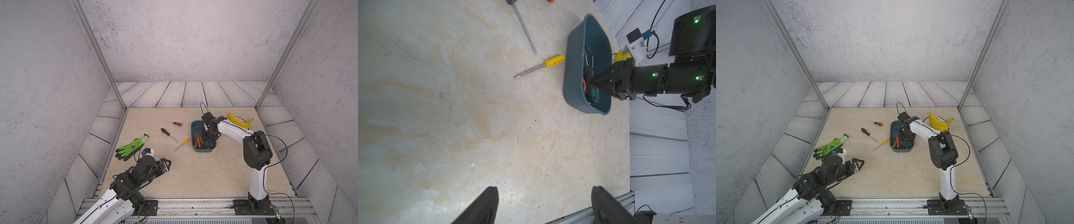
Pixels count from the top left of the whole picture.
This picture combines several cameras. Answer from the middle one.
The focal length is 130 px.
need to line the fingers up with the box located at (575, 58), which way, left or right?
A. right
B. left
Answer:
A
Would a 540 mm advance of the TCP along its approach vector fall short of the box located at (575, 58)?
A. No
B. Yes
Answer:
A
